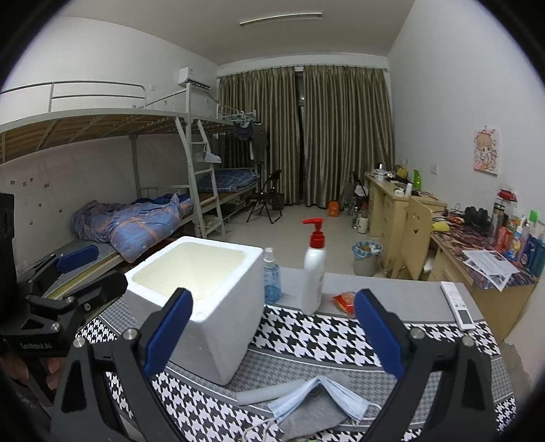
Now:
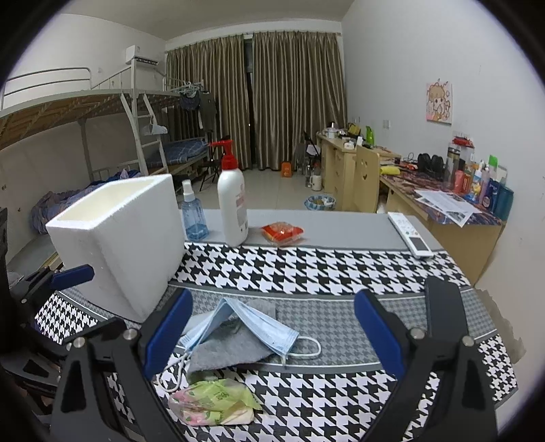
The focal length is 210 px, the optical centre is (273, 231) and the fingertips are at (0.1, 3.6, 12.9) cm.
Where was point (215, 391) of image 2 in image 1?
out of view
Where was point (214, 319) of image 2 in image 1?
[306, 393]
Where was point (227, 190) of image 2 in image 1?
[314, 267]
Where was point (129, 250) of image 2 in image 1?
[227, 331]
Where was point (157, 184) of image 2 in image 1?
[253, 263]
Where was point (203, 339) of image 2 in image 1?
[294, 409]
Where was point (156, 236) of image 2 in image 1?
[246, 311]
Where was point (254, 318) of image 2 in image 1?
[337, 391]
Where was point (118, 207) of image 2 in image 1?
[221, 294]
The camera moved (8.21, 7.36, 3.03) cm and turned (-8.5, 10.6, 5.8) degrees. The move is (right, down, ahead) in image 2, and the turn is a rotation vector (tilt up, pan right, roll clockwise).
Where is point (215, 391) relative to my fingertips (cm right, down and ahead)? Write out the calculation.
Match in image 1: out of view, so can't triangulate
Depth ≈ 13.5 cm
Right of the camera ≈ -4.9 cm
Down from the camera ≈ 13.7 cm
From the fingertips = (right, down, depth) − fingertips = (-4.9, 13.7, 13.5) − (0.1, 3.6, 12.9) = (-5.0, 10.1, 0.6) cm
Would the fingertips close on that exact spot? no
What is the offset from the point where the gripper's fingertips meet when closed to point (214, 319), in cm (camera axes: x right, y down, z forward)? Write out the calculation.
Match in image 1: (306, 393)
Lens distortion: too large to triangulate
Depth ≈ 20.1 cm
Right of the camera ≈ -6.2 cm
Down from the camera ≈ 9.3 cm
From the fingertips = (right, down, depth) − fingertips = (-6.2, 9.3, 20.1) − (0.1, 3.6, 12.9) = (-6.3, 5.7, 7.2) cm
Would the fingertips close on that exact spot? no
